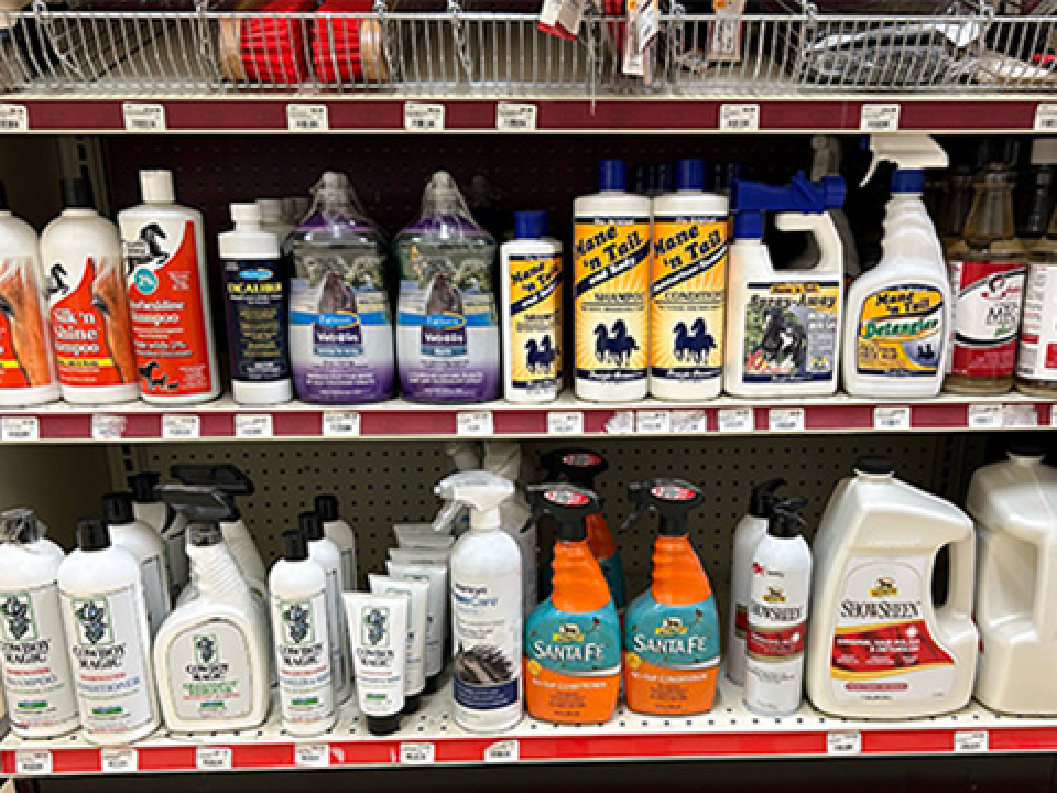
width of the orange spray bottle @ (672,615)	0.3 feet
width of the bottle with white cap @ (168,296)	0.3 feet
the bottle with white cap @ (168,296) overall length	0.8 feet
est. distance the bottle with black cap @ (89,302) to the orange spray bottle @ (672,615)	2.3 feet
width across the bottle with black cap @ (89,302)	0.3 feet
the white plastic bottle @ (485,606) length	0.9 feet
